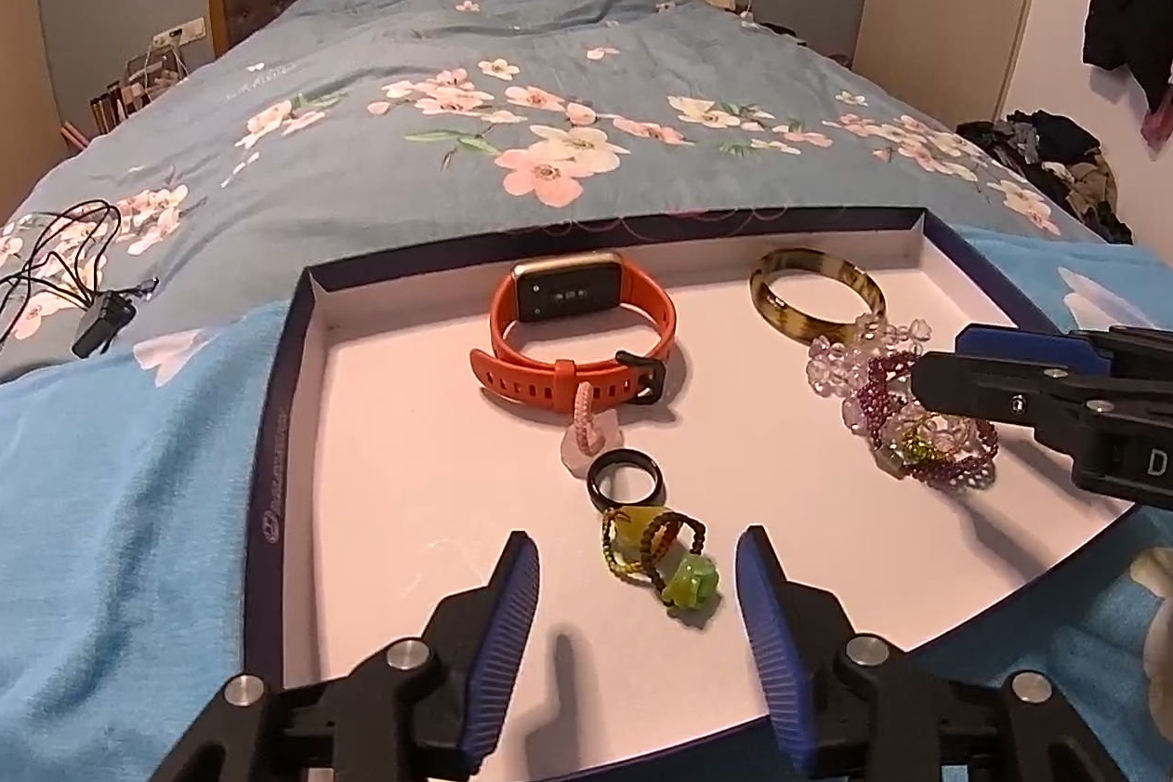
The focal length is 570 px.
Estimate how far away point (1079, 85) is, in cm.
113.7
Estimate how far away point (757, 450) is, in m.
0.182
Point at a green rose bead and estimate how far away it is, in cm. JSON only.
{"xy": [688, 589], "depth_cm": 13.7}
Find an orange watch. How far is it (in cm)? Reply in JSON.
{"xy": [585, 284], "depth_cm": 21.0}
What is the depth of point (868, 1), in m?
1.918
